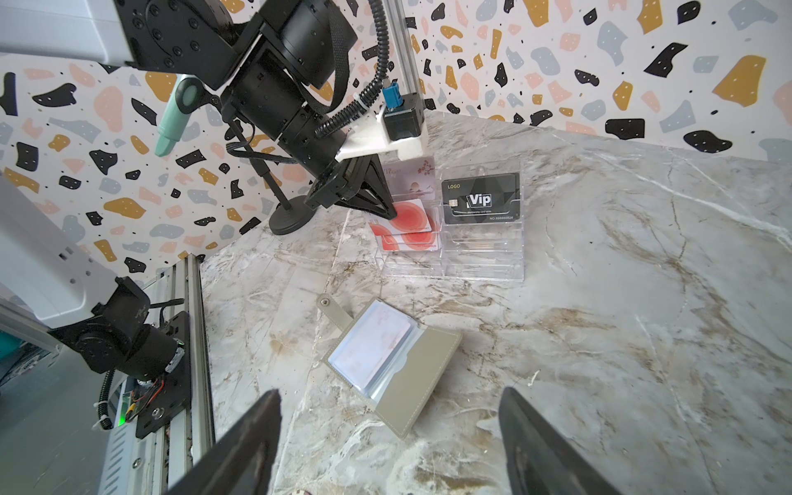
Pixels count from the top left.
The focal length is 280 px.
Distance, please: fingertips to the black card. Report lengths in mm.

Around 268 mm, I'd say.

